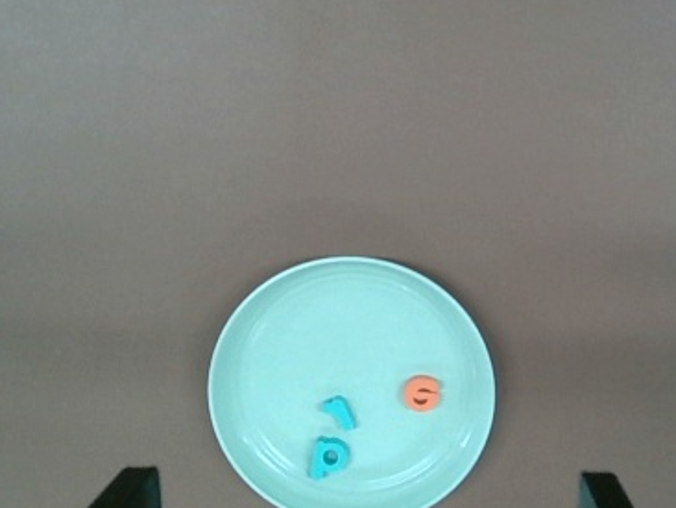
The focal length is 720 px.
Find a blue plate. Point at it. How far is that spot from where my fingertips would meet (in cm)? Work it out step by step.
Where the fingertips would meet: at (376, 488), depth ≈ 16.4 cm
Blue plate: at (342, 327), depth ≈ 50.8 cm
Ahead = object depth - fingertip depth = 50.8 - 16.4 = 34.4 cm
Right of the fingertips ≈ -4.7 cm
Down from the fingertips ≈ 1.1 cm
Straight-line distance = sqrt(ahead^2 + right^2 + down^2) = sqrt(34.4^2 + (-4.7)^2 + 1.1^2) = 34.7 cm
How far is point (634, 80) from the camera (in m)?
0.479
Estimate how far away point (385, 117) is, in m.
0.485
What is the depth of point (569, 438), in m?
0.524
